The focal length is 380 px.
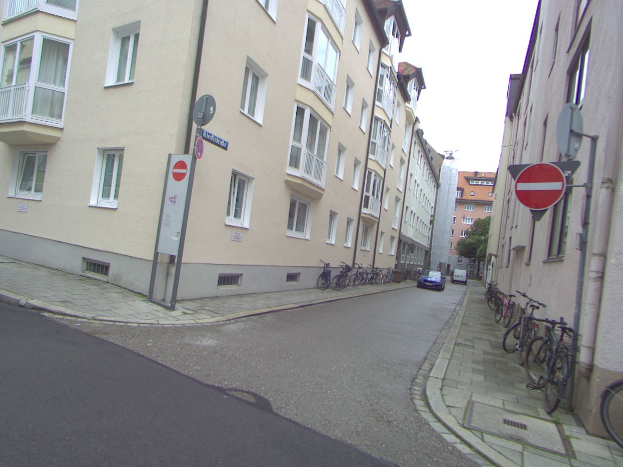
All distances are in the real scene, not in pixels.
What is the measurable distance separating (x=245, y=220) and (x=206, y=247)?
1.93 metres

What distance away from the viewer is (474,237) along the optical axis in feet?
252

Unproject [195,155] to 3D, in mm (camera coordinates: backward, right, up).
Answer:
(-7120, -2177, 1401)

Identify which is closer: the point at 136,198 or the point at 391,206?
the point at 136,198

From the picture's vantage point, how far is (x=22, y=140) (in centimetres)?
1005

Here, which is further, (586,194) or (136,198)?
(136,198)

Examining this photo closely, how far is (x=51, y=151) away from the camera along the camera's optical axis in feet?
32.7

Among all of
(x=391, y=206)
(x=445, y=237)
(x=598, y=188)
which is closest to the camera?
(x=598, y=188)

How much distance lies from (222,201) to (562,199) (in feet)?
22.3

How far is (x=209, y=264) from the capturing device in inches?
354

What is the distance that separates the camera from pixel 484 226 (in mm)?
76739

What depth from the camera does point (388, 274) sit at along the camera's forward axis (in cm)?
2612

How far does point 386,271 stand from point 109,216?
21.6 meters

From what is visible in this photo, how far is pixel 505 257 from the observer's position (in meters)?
21.9

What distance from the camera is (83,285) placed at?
7.87 meters

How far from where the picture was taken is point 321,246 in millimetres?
15484

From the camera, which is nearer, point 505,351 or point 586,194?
point 586,194

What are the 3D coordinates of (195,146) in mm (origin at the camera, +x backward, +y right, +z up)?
(-8075, -2468, 1788)

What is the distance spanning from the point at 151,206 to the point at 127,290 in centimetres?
180

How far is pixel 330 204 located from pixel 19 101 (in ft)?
35.3

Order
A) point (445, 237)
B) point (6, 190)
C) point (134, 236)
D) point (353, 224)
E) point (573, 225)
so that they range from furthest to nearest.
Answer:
point (445, 237) > point (353, 224) > point (6, 190) > point (134, 236) > point (573, 225)

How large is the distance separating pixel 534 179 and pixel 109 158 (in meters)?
8.88

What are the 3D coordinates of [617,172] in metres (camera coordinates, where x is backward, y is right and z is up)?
(-4.44, 3.35, 0.64)
